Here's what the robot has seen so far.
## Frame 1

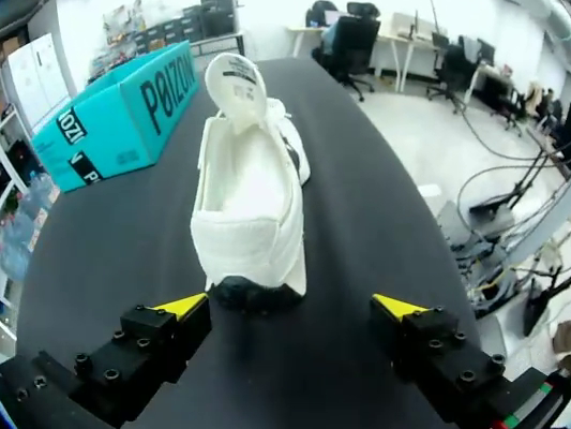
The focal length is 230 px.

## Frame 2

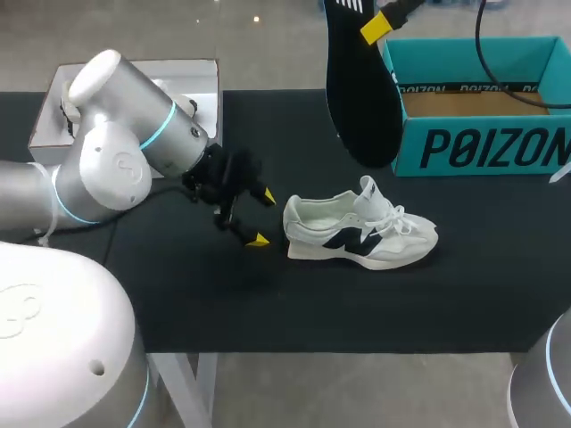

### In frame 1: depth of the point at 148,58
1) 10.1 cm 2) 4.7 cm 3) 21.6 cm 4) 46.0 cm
4

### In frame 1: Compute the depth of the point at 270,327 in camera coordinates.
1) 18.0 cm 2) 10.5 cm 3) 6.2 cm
1

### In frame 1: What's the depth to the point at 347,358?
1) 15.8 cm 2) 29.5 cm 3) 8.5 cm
1

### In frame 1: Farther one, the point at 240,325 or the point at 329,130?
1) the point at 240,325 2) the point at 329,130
2

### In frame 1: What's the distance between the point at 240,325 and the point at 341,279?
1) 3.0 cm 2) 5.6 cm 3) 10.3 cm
3

